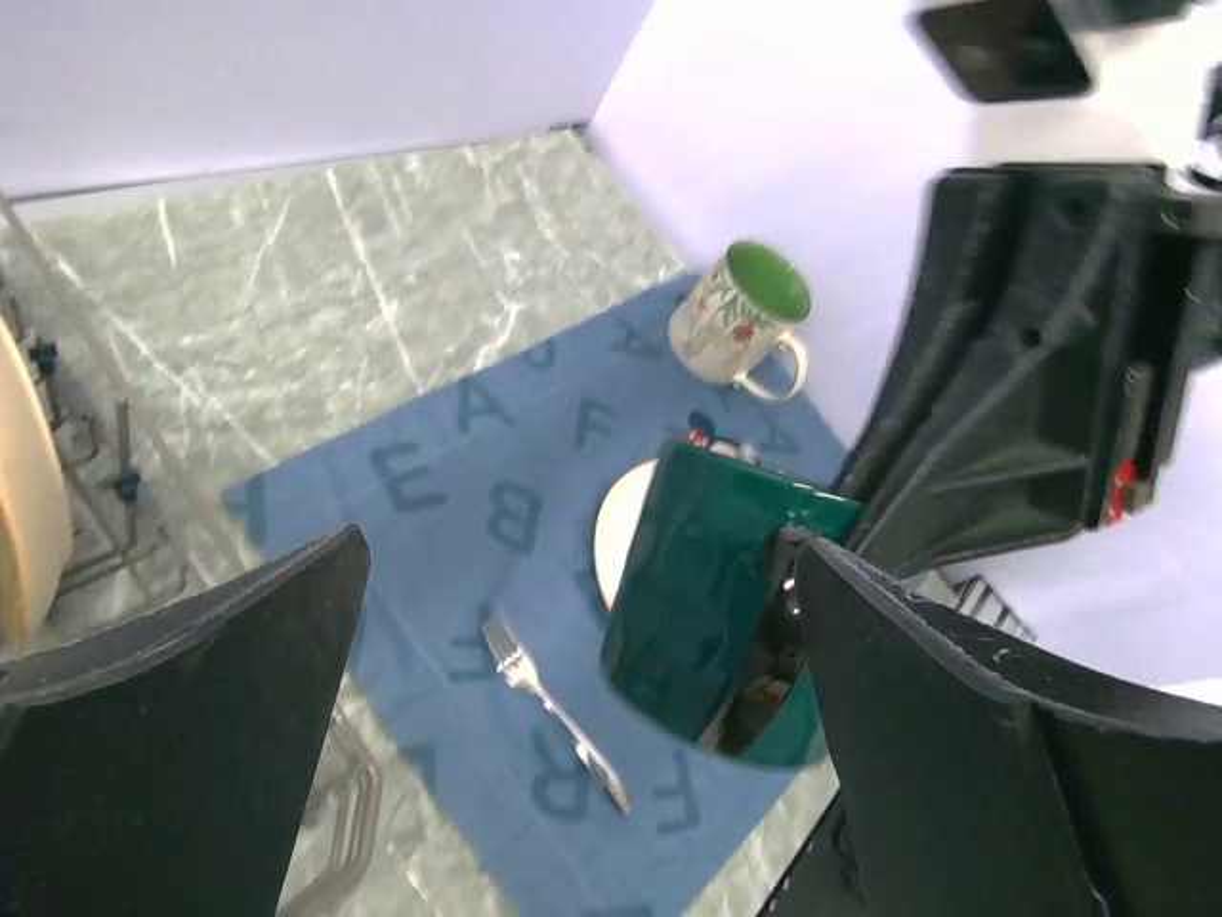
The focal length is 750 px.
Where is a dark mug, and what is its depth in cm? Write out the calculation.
Pixel: (701, 644)
Edges: (699, 743), (777, 472)
Apparent size = √((777 − 699)² + (743 − 472)²) = 282 px
Real size ≈ 8.1 cm
Distance = focal length × real size / apparent size = 750 × 8.1 / 282 = 21.5 cm
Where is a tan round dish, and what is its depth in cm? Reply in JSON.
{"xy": [35, 524], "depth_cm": 27.9}
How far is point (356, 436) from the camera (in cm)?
56.3
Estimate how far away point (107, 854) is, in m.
0.075
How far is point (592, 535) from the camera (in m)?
0.615
